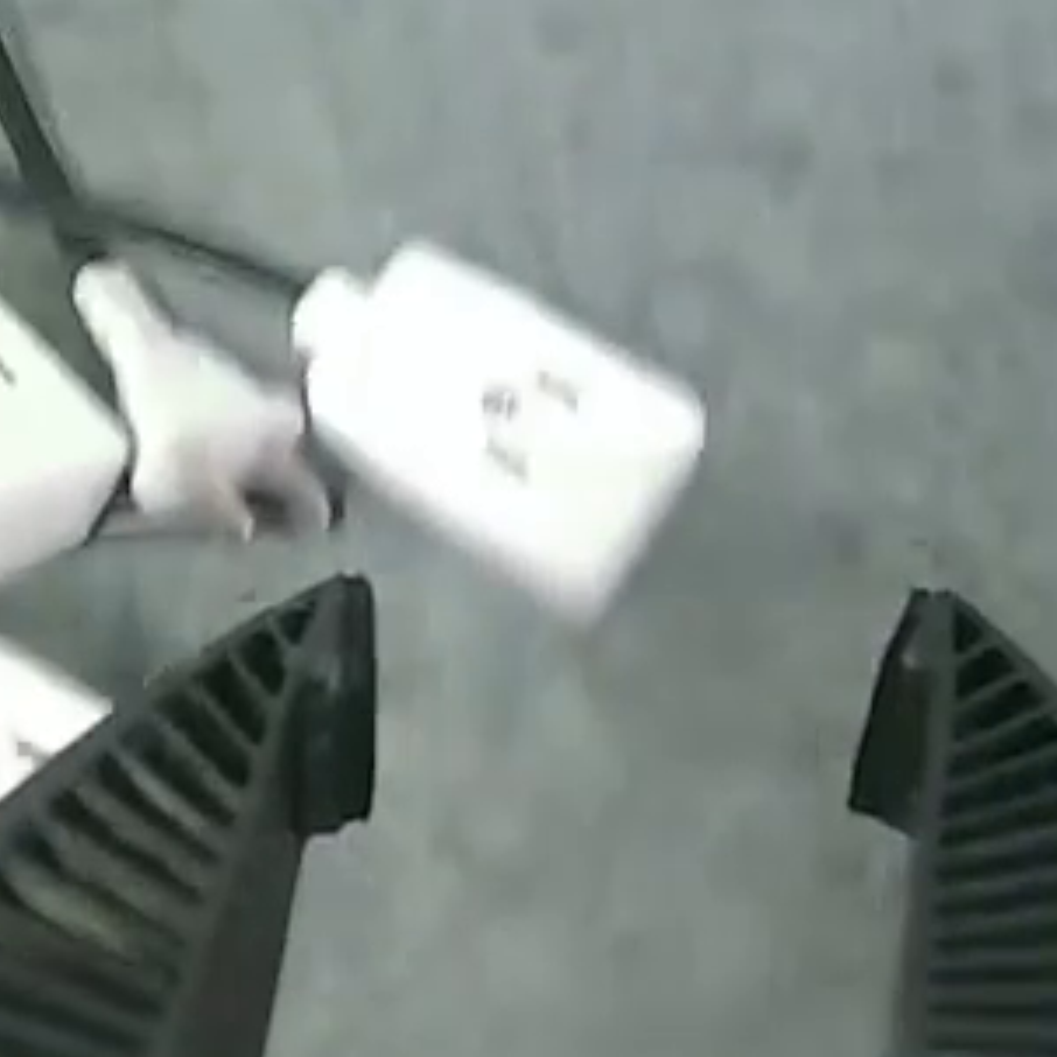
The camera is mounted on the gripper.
Before the grasp: does the white plug located at (530, 439) fit within a 6.2cm grip aperture?
(A) No (B) Yes
=> (B) Yes
